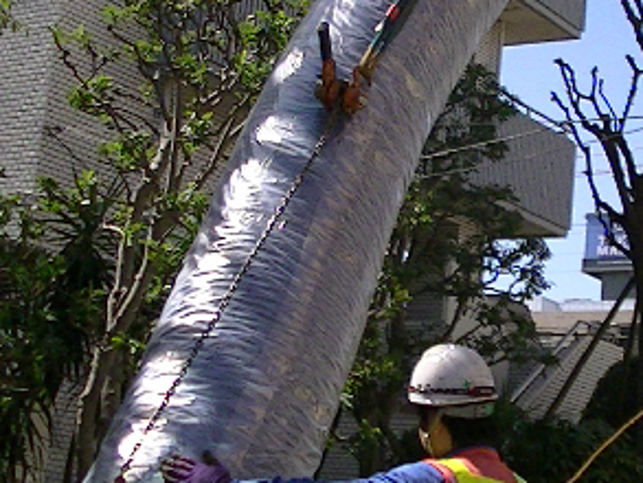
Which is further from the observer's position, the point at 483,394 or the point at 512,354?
the point at 512,354

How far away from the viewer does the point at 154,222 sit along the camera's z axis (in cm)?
1203

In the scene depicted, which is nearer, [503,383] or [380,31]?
[380,31]

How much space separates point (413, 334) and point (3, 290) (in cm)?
604

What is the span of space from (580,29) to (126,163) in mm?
12049

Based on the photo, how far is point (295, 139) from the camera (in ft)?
19.9

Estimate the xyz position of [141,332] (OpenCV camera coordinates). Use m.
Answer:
(-1.40, 0.71, 12.37)

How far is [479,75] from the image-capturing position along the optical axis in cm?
1700

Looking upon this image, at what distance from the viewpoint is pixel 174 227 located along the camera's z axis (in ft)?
40.3

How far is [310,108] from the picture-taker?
617cm

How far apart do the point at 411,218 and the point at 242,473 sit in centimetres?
1010

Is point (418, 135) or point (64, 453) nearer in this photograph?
point (418, 135)

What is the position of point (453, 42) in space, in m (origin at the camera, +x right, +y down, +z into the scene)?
(0.58, -0.88, 6.88)

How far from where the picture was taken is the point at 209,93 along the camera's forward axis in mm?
13984

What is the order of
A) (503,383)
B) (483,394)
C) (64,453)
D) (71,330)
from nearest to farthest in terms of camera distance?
(483,394)
(71,330)
(64,453)
(503,383)

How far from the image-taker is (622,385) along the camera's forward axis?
18.2 m

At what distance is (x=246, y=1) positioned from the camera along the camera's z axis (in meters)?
17.0

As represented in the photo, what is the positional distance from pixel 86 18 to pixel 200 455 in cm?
1177

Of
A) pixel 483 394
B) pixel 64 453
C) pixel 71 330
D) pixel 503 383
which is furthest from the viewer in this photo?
pixel 503 383

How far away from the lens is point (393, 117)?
6.34 m

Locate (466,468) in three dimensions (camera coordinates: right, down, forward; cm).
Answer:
(44, 69, 473)

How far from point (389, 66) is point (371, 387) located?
30.0 feet

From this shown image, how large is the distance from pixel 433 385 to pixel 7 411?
24.9ft
